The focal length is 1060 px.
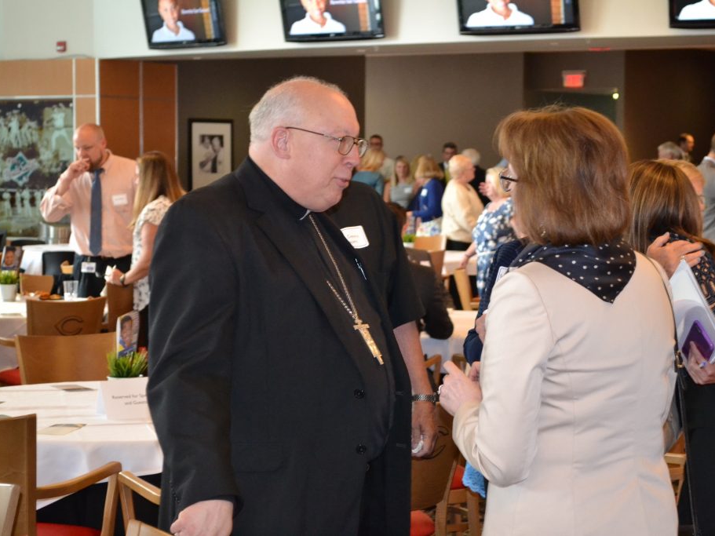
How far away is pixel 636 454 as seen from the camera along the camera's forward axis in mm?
1985

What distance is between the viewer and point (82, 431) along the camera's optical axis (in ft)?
10.9

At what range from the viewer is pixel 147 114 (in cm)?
1164

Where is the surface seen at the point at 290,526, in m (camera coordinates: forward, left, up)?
(2.13, 0.14, -0.52)

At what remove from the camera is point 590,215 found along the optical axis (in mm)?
1963

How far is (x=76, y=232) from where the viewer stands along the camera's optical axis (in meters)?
7.28

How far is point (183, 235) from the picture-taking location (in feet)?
6.84

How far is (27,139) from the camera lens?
37.9 feet

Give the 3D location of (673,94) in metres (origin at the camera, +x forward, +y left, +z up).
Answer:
(17.32, -5.21, 2.86)

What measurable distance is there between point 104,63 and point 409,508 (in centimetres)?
956

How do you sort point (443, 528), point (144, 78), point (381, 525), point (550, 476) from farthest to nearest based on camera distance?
1. point (144, 78)
2. point (443, 528)
3. point (381, 525)
4. point (550, 476)

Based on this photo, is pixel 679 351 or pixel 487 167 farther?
pixel 487 167

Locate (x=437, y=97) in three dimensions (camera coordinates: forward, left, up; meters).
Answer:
(17.11, -1.30, 2.76)

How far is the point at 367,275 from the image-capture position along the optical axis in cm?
244

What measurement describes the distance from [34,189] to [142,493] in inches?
364

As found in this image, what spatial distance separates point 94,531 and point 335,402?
4.48 feet

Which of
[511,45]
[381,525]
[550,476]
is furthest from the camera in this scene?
[511,45]

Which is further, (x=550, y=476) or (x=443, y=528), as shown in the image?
(x=443, y=528)

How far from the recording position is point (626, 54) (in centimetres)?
1568

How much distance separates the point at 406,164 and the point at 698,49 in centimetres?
719

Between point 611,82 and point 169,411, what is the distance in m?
14.7

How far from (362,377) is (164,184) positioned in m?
4.15

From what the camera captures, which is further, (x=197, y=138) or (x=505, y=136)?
(x=197, y=138)
